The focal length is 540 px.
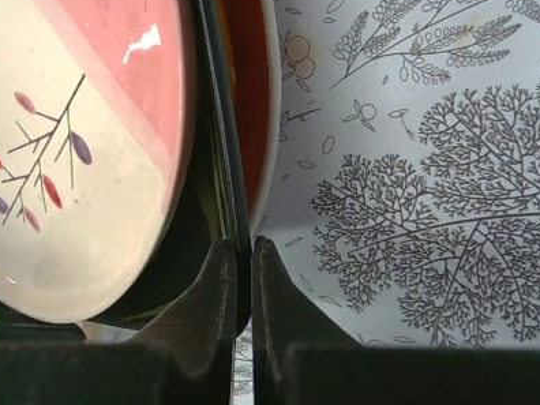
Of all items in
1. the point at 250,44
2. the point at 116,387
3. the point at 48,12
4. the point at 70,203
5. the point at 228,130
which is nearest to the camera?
the point at 116,387

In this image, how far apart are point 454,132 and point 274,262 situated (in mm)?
82

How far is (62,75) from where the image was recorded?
189 millimetres

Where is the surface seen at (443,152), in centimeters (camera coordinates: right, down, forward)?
(5.6, -1.6, 17.3)

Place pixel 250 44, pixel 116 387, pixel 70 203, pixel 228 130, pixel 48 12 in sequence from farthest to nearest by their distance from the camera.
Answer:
pixel 70 203 > pixel 48 12 > pixel 250 44 > pixel 228 130 > pixel 116 387

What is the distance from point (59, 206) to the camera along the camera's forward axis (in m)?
0.208

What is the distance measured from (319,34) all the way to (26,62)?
113 mm

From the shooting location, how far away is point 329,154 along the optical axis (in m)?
0.197

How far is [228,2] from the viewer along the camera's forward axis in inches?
6.21

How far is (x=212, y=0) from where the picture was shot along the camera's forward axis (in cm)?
13.2

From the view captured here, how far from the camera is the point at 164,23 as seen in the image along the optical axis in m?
0.137

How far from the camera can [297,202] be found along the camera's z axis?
0.209 meters

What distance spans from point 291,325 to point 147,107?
0.304ft

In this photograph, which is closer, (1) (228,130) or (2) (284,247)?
(1) (228,130)

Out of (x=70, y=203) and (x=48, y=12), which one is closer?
(x=48, y=12)

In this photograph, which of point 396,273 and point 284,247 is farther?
point 284,247

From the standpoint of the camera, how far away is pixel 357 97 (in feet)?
0.613

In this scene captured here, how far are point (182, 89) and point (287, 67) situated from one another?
0.238 ft

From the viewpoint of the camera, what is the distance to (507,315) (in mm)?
170

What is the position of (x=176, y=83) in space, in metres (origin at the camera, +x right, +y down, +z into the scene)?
(-0.025, -0.031, 0.139)

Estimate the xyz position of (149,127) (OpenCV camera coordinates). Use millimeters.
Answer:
(-36, -23, 159)

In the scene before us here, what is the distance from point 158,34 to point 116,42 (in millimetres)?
25

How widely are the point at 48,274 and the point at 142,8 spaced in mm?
125
